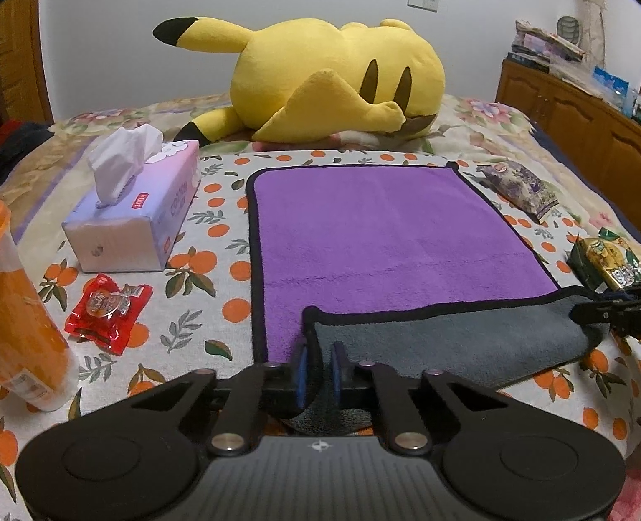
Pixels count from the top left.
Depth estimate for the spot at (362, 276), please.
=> Relative to the camera, the spot at (362, 276) sits at a depth of 23.8 centimeters.
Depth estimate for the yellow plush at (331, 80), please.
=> Relative to the camera, the yellow plush at (331, 80) sits at a depth of 36.0 centimeters.
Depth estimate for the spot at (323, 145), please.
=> Relative to the camera, the spot at (323, 145) sits at a depth of 46.9 centimeters.
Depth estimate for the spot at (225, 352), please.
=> Relative to the camera, the spot at (225, 352) sits at a depth of 18.4 centimeters.
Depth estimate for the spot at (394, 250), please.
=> Relative to the camera, the spot at (394, 250) sits at a depth of 26.6 centimeters.
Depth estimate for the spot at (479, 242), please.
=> Relative to the camera, the spot at (479, 242) sits at a depth of 28.6 centimeters.
